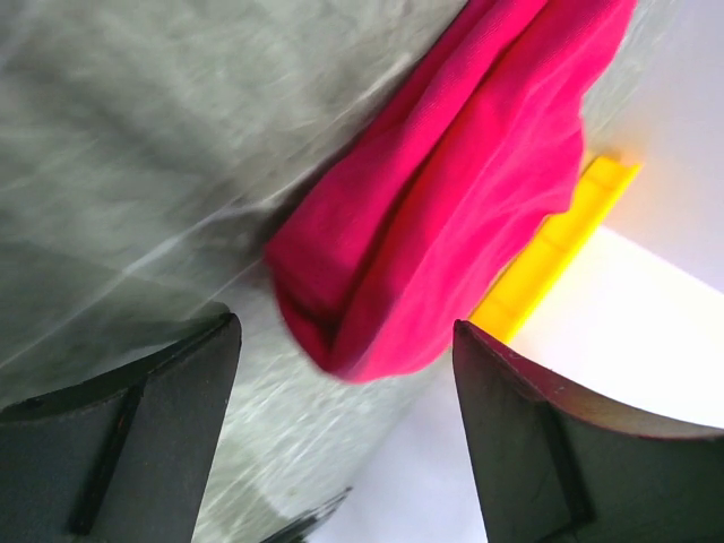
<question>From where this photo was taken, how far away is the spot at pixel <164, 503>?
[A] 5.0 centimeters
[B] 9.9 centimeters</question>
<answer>[B]</answer>
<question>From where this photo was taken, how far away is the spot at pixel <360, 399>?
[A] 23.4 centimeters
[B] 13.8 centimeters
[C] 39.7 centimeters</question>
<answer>[C]</answer>
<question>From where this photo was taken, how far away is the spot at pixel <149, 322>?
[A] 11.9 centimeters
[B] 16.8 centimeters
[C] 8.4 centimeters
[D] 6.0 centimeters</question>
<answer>[A]</answer>
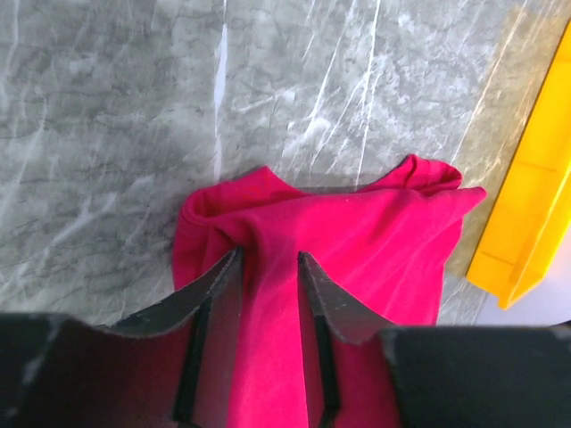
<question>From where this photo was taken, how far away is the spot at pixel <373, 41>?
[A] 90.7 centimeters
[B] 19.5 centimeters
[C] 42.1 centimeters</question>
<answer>[B]</answer>
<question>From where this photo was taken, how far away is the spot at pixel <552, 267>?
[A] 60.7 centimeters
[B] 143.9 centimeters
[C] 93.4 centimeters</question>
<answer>[A]</answer>
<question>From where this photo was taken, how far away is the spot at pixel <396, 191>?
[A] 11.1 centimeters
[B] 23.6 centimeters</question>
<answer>[B]</answer>
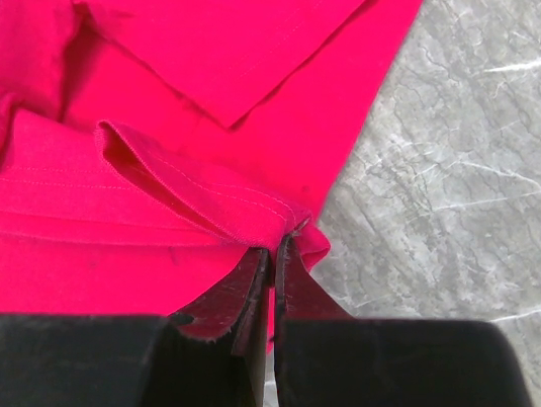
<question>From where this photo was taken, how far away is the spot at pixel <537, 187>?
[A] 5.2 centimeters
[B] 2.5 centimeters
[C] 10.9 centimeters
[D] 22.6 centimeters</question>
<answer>[D]</answer>
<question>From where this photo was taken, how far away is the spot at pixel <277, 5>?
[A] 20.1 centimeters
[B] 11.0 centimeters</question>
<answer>[A]</answer>
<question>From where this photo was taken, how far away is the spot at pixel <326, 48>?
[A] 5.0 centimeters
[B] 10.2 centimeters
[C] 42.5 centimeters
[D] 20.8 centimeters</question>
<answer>[D]</answer>
